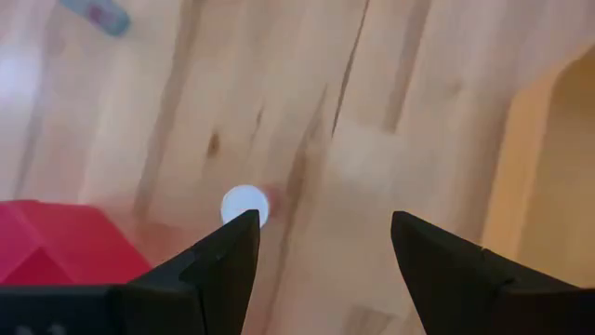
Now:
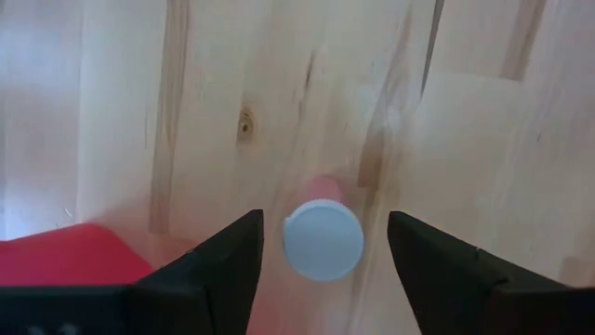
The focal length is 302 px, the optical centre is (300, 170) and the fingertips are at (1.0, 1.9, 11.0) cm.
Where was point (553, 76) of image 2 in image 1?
[413, 133]
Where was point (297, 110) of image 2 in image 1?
[250, 139]
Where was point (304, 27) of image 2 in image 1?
[259, 85]
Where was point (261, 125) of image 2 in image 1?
[225, 147]
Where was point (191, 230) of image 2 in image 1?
[165, 217]
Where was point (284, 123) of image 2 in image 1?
[241, 147]
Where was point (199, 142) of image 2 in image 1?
[179, 156]
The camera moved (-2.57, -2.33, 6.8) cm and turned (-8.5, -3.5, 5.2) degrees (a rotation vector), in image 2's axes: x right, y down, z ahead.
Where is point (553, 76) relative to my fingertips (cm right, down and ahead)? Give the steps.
In image 1: (413, 133)
Lens distortion: small
Corrected for the turn = (413, 133) rotated by (8.5, 3.5, -5.2) degrees = (433, 73)
Disparity in x = 433 - 553 = -120 px
Pixels from centre = 433 - 300 = 133 px
Depth = (focal length × move right - pixels from centre × move ahead) / disparity = (302 × (-2.57) - 133 × 6.8) / (-120) = (-776.14 - 904.4) / (-120) = -1680.54 / (-120) = 14.0 cm
Right of the camera ≈ 11.9 cm
Down from the camera ≈ -4.4 cm
From the fingertips = (right, down, depth) - fingertips = (11.9, -4.4, 14.0) - (1.0, 1.9, 11.0) = (10.9, -6.3, 3.0) cm
Between the fingers? no
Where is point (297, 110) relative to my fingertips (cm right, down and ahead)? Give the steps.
In image 1: (250, 139)
Lens distortion: small
Corrected for the turn = (250, 139) rotated by (8.5, 3.5, -5.2) degrees = (263, 97)
Disparity in x = 263 - 297 = -34 px
Pixels from centre = 263 - 300 = -37 px
Depth = (focal length × move right - pixels from centre × move ahead) / disparity = (302 × (-2.57) - (-37) × 6.8) / (-34) = (-776.14 - (-251.6)) / (-34) = -524.54 / (-34) = 15.4 cm
Right of the camera = (x - centre x) × depth / focal length = (297 - 300) × 15.4 / 302 = -0.2 cm
Down from the camera = (y - centre y) × depth / focal length = (110 - 170) × 15.4 / 302 = -3.1 cm
From the fingertips = (right, down, depth) - fingertips = (-0.2, -3.1, 15.4) - (1.0, 1.9, 11.0) = (-1.2, -5.0, 4.4) cm
Between the fingers? no
